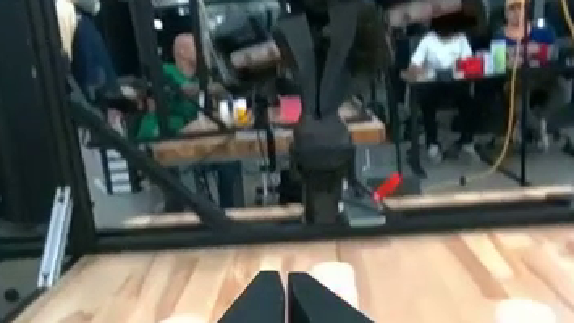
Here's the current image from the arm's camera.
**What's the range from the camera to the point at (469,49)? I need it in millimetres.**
4524 mm.

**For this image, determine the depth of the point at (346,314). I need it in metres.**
About 0.082 m.

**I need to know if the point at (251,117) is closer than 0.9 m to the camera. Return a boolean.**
false

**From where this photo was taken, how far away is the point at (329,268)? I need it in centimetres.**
That's 46.8 cm.

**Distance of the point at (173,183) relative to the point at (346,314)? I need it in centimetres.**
~68.2 cm

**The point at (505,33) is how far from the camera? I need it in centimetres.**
454.9 cm, roughly.

